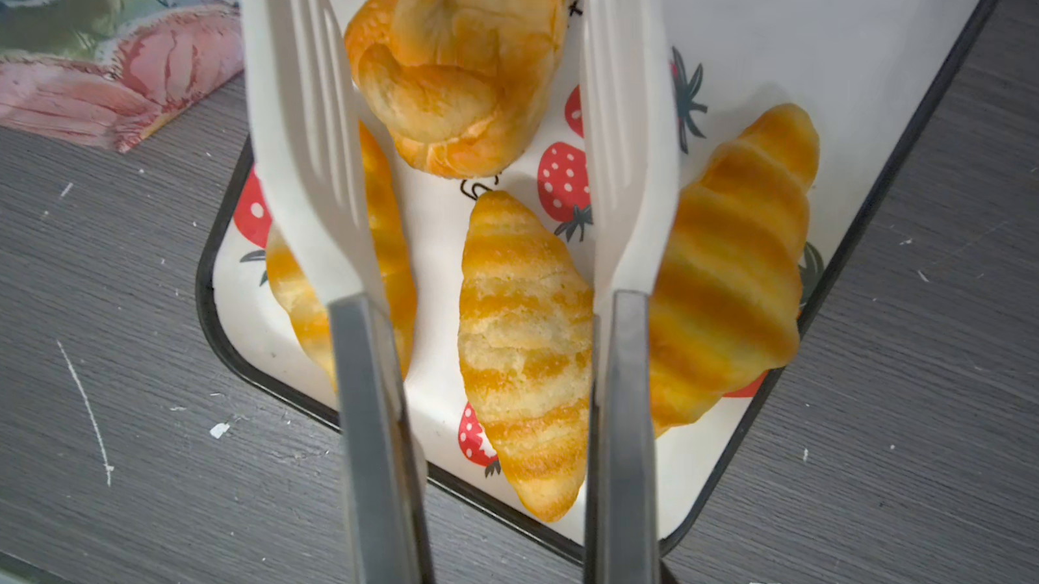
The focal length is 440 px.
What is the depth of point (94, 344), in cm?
23.6
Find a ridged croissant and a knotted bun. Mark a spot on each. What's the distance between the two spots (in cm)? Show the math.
Ridged croissant: pixel (525, 353), depth ≈ 17.5 cm
Knotted bun: pixel (463, 62), depth ≈ 16.8 cm
Difference across the image ≈ 10.8 cm
Depth difference = 17.5 − 16.8 = 0.7 cm
Straight-line distance = √(difference across the image² + depth difference²) = √(10.8² + 0.7²) = 10.8 cm
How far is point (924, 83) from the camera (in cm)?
19.7
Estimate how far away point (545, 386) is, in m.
0.17
